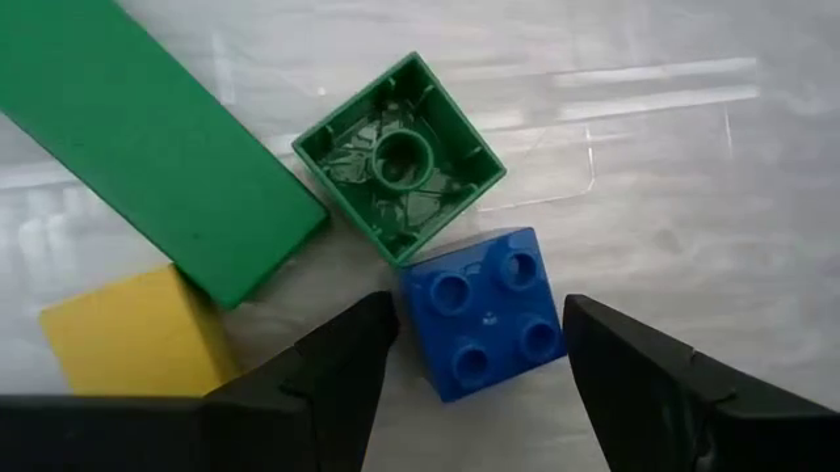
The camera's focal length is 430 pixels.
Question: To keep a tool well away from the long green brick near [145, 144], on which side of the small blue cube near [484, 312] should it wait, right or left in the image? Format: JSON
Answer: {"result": "right"}

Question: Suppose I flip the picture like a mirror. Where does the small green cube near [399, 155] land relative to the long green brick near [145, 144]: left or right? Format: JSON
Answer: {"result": "left"}

